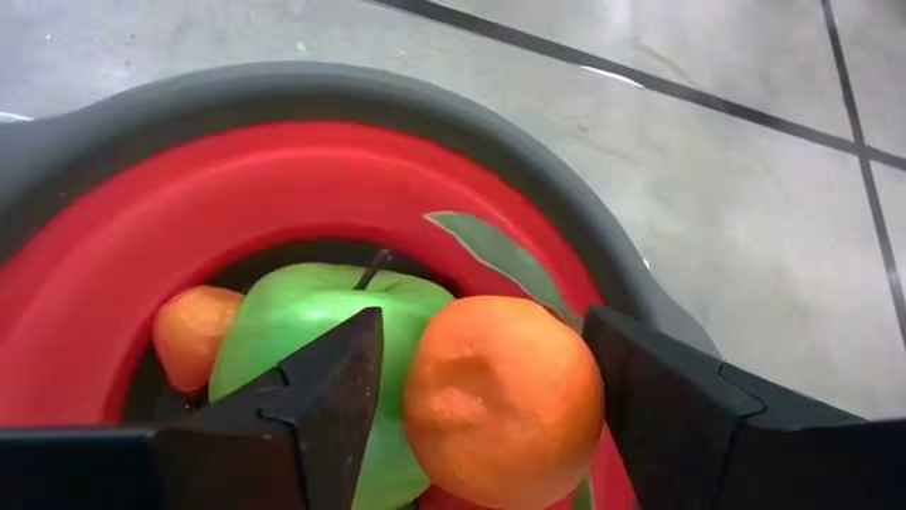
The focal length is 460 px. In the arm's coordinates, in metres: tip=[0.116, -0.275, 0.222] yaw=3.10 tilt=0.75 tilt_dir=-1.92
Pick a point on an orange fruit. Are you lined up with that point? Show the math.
Orange fruit: at (504, 387)
Spot straight below the gripper: (495, 331)
Error right in the image: about -0.004 m
Error up in the image: about -0.014 m
Image right, in the arm's axes = (cos(yaw), sin(yaw)) = (cos(3.10), sin(3.10)) = (-0.999, 0.042)
Image up, in the arm's axes = (-sin(yaw), cos(yaw)) = (-0.042, -0.999)
Move = error right * image right + error up * image up = -0.004 * (-0.999, 0.042) + (-0.014) * (-0.042, -0.999) = (0.005, 0.014) m
Target = tip + move = (0.116, -0.275) + (0.005, 0.014) = (0.121, -0.261) m
Distance to move = sqrt(0.005^2 + 0.014^2) = 0.015 m
Lined up (within 0.02 m)? 0.015 < 0.02, so yes
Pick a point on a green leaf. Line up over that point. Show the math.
Green leaf: at (491, 247)
Spot straight below the gripper: (495, 331)
Error right in the image: about 0.016 m
Error up in the image: about 0.039 m
Image right, in the arm's axes = (cos(yaw), sin(yaw)) = (cos(3.10), sin(3.10)) = (-0.999, 0.042)
Image up, in the arm's axes = (-sin(yaw), cos(yaw)) = (-0.042, -0.999)
Move = error right * image right + error up * image up = 0.016 * (-0.999, 0.042) + 0.039 * (-0.042, -0.999) = (-0.018, -0.038) m
Target = tip + move = (0.116, -0.275) + (-0.018, -0.038) = (0.098, -0.313) m
Distance to move = sqrt((-0.018)^2 + (-0.038)^2) = 0.042 m
Lined up already (within 0.02 m)? 0.042 >= 0.02, so no
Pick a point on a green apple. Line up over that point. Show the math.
Green apple: at (303, 298)
Spot straight below the gripper: (495, 331)
Error right in the image: about -0.045 m
Error up in the image: about 0.010 m
Image right, in the arm's axes = (cos(yaw), sin(yaw)) = (cos(3.10), sin(3.10)) = (-0.999, 0.042)
Image up, in the arm's axes = (-sin(yaw), cos(yaw)) = (-0.042, -0.999)
Move = error right * image right + error up * image up = -0.045 * (-0.999, 0.042) + 0.010 * (-0.042, -0.999) = (0.045, -0.012) m
Target = tip + move = (0.116, -0.275) + (0.045, -0.012) = (0.161, -0.287) m
Distance to move = sqrt(0.045^2 + (-0.012)^2) = 0.047 m
Lined up already (within 0.02 m)? 0.047 >= 0.02, so no
